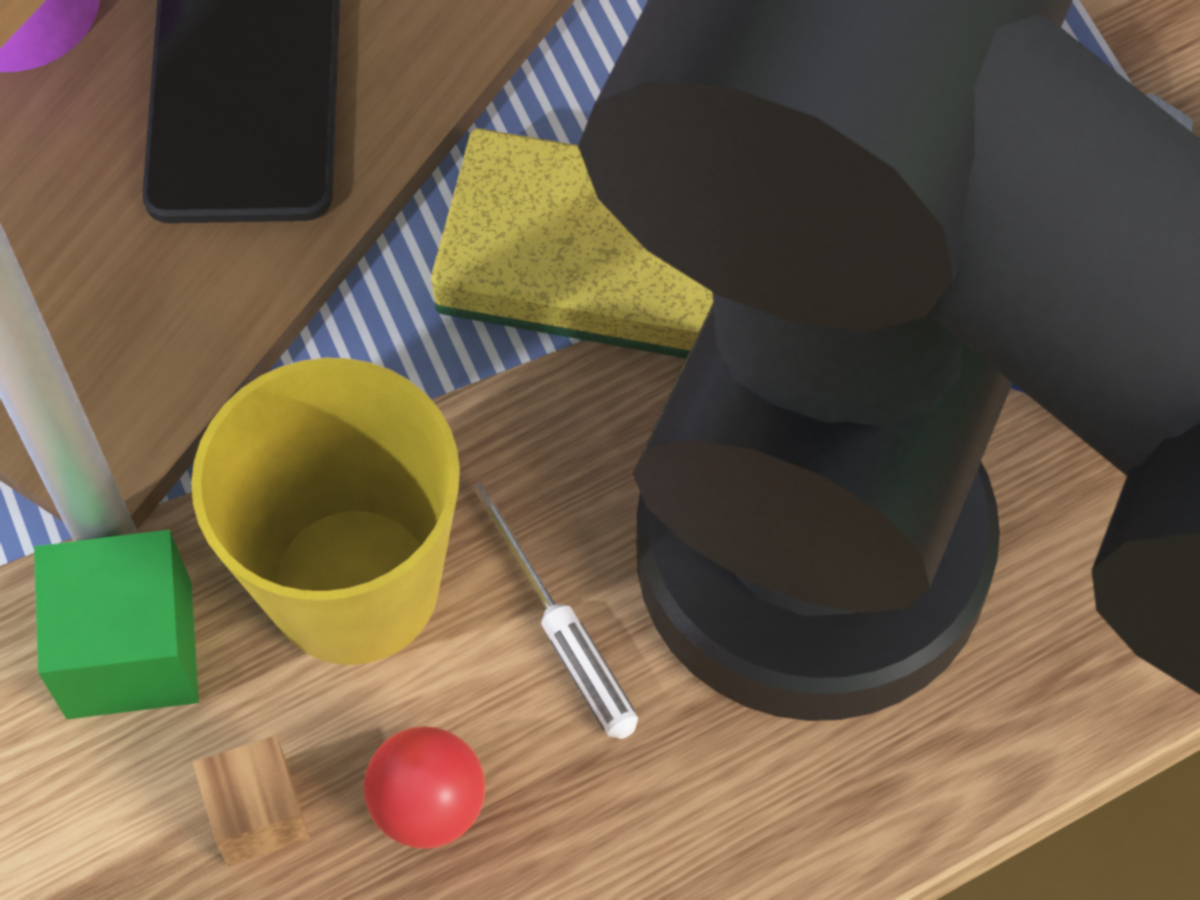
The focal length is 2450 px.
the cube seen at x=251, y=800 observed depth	79.7 centimetres
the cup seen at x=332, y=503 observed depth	86.2 centimetres
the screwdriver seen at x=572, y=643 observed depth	83.7 centimetres
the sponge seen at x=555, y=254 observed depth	88.9 centimetres
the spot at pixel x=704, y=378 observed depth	71.2 centimetres
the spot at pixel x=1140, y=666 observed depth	84.5 centimetres
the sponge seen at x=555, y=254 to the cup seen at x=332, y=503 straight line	12.2 centimetres
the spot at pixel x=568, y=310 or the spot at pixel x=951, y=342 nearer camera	the spot at pixel x=951, y=342
